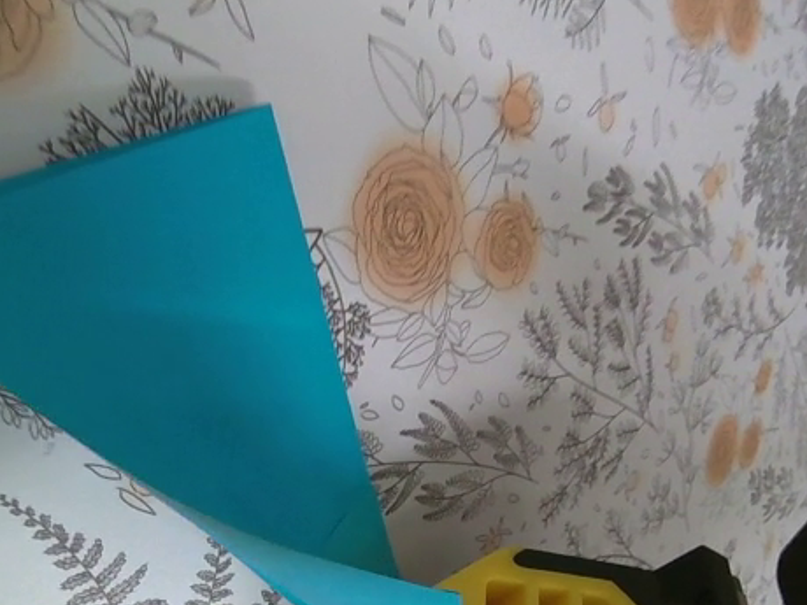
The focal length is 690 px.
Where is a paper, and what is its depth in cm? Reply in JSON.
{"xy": [144, 314], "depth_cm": 13.1}
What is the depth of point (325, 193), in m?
0.158
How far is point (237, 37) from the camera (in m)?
0.136
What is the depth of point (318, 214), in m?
0.157
